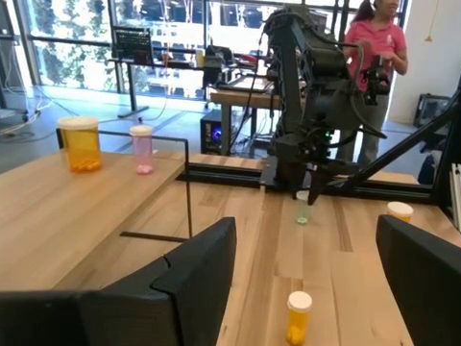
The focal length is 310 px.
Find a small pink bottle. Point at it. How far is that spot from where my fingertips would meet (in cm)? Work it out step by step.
Where the fingertips would meet: pixel (306, 230), depth ≈ 11.0 cm
Small pink bottle: pixel (141, 131), depth ≈ 40.1 cm
Forward = object depth - fingertip depth = 40.1 - 11.0 = 29.1 cm
Right of the fingertips ≈ -18.6 cm
Down from the fingertips ≈ -7.7 cm
Straight-line distance = sqrt(forward^2 + right^2 + down^2) = sqrt(29.1^2 + (-18.6)^2 + (-7.7)^2) = 35.4 cm
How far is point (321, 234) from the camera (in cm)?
59.0
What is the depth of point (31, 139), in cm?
330.6
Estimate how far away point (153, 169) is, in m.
0.431
